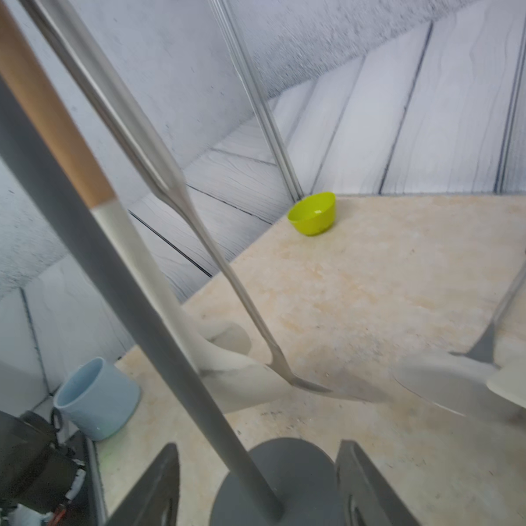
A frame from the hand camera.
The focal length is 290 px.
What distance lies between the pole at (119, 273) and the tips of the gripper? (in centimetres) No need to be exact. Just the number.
11

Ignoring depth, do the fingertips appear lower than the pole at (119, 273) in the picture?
yes

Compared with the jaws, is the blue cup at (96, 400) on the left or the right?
left

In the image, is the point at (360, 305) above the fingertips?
yes

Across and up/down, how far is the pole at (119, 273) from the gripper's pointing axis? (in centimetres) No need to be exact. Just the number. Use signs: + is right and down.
(-8, -2)

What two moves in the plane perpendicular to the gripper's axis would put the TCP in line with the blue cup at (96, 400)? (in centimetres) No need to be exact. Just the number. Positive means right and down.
(-25, 26)

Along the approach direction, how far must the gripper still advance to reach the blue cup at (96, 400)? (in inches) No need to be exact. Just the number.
10

